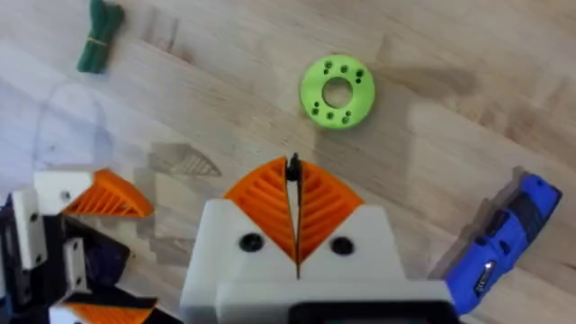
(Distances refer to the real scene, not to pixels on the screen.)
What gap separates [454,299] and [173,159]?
0.407 meters

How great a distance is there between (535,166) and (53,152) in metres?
0.650

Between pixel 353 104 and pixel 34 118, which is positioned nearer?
pixel 353 104

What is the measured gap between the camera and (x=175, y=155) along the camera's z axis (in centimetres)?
45.7

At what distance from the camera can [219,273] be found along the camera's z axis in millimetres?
124

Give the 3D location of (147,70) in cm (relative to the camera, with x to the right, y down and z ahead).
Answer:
(-19.3, -11.5, 43.8)

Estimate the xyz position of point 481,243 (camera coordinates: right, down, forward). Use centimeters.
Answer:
(22.9, 10.5, 39.8)

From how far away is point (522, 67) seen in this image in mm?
383

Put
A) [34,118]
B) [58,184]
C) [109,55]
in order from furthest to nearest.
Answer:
[34,118]
[109,55]
[58,184]

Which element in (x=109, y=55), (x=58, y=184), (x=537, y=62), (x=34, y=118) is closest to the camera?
(x=58, y=184)

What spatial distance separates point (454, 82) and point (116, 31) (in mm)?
434

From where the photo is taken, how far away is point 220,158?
45.0 centimetres

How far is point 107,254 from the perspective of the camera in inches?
19.22

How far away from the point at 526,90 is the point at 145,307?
480 mm

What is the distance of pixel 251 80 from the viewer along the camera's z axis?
424mm

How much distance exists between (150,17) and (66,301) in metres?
0.340

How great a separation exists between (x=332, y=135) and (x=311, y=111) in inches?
1.77

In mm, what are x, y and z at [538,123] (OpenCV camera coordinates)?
(295, -40, 393)

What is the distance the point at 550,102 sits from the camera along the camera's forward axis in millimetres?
387

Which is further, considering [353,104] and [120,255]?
[120,255]

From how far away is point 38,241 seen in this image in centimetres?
29.2

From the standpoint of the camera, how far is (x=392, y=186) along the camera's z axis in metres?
0.428
